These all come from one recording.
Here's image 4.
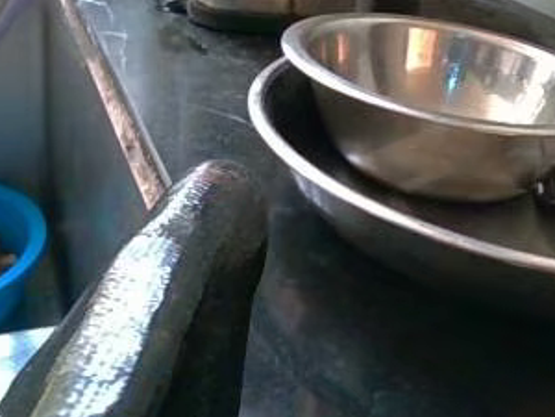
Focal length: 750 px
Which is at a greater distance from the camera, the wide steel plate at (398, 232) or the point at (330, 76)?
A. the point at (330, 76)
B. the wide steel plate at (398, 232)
A.
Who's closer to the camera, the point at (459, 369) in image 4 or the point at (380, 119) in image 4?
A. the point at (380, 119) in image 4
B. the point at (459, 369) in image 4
B.
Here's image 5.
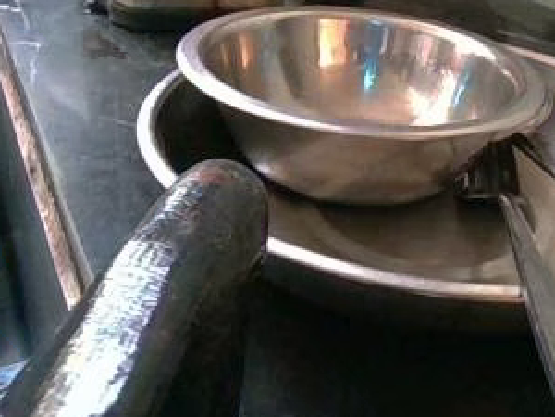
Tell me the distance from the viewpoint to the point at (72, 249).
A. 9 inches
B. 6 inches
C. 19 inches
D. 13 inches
A.
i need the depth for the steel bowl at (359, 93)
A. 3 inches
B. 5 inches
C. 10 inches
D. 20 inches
C.
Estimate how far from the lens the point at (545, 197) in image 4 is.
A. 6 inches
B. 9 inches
B.
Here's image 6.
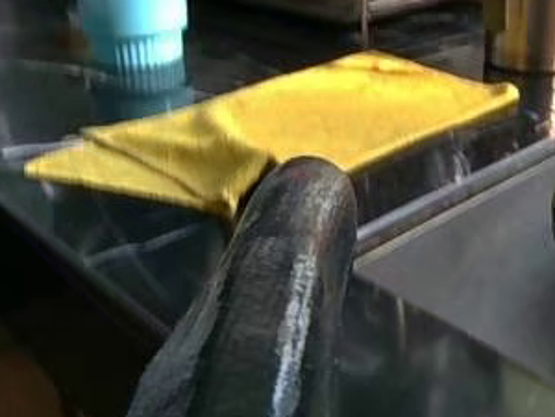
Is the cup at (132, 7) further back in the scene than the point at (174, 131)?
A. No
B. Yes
B.
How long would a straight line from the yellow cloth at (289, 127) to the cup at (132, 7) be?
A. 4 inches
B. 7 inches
B.
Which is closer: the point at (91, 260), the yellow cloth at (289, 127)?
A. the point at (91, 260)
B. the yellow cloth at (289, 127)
A.
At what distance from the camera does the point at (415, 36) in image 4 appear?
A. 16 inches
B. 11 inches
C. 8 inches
B.
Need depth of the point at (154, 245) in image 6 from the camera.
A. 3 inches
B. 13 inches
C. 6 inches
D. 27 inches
B.
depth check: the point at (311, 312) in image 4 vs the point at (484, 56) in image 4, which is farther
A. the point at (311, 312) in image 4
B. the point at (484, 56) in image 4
B.
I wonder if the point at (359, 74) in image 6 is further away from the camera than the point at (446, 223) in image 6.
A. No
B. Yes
B.
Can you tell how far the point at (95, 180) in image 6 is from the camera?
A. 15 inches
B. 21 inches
A.
